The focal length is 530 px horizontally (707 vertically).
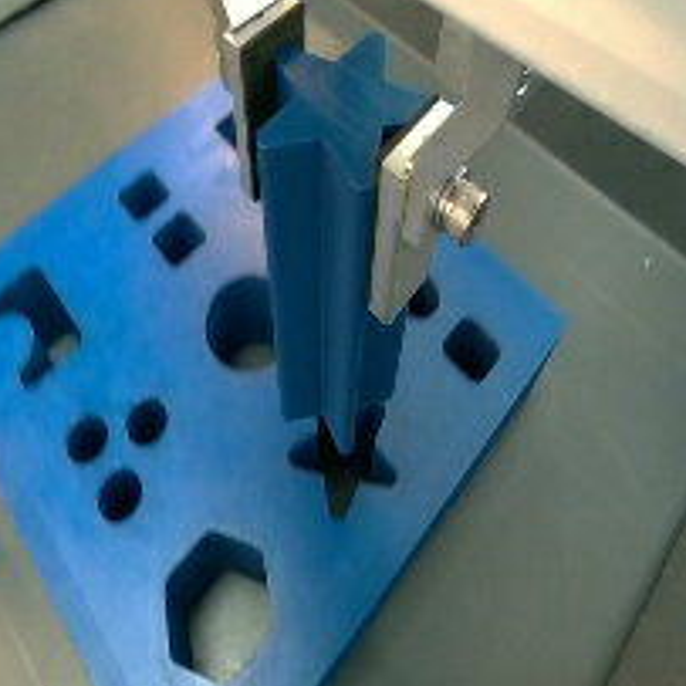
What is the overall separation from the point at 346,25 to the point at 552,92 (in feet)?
0.560

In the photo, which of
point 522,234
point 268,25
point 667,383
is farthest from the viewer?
point 522,234

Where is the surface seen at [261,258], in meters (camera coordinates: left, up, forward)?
(0.042, 0.032, 0.267)

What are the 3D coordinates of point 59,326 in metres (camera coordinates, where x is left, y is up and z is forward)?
(0.162, 0.007, 0.288)

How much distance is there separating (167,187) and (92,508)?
13.8 cm

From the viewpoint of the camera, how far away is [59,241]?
26.6cm

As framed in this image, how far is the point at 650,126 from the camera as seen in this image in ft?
0.227

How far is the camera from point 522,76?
0.092 metres

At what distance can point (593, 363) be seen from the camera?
1.028 feet

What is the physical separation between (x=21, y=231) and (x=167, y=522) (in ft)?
0.500

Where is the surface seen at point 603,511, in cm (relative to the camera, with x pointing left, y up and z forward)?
(-13.2, -6.4, 27.8)

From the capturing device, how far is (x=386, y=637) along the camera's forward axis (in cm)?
24.7

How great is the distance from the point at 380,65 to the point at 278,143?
3.2cm

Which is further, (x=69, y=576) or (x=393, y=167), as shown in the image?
(x=69, y=576)

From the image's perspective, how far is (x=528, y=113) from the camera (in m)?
0.380

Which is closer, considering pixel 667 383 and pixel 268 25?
pixel 268 25

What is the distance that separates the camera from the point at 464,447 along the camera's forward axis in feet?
0.765

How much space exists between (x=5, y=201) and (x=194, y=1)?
0.674 ft

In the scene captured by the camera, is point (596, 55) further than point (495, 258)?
No

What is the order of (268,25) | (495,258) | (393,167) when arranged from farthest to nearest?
(495,258), (268,25), (393,167)

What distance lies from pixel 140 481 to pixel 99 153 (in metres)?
0.222

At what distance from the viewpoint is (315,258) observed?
139mm

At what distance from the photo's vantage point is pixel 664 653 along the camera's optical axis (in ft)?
0.775
